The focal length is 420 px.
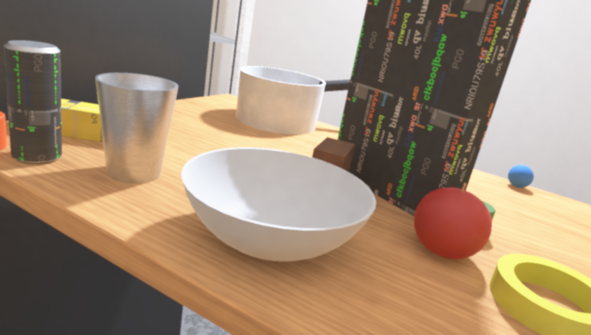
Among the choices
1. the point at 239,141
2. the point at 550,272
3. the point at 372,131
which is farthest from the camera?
the point at 239,141

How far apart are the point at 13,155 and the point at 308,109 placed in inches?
18.80

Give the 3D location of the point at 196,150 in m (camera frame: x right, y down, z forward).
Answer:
(-0.148, -0.025, 0.632)

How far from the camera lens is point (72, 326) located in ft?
3.130

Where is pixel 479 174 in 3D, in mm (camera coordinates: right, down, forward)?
(335, 13, 770)

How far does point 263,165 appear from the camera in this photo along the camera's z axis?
1.624ft

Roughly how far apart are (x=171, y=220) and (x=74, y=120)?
264 mm

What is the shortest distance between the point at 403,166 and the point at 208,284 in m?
0.309

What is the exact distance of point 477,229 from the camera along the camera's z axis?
16.49 inches

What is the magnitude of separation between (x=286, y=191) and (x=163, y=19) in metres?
0.600

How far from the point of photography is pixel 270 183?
493 mm

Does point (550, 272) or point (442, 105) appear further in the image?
point (442, 105)

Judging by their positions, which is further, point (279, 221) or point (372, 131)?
point (372, 131)

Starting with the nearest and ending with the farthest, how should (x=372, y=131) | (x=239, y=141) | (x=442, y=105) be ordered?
(x=442, y=105)
(x=372, y=131)
(x=239, y=141)

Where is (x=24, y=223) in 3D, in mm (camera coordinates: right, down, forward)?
(-497, 103, 774)

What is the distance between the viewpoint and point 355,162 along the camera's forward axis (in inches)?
24.19

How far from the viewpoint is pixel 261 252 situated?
0.353m

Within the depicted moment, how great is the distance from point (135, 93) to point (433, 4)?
0.353m

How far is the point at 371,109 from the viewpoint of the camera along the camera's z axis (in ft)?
1.914

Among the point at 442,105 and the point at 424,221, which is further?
the point at 442,105

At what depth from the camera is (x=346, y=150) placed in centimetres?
54.7

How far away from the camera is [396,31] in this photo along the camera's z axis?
540 millimetres

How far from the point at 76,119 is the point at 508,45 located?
0.555 metres
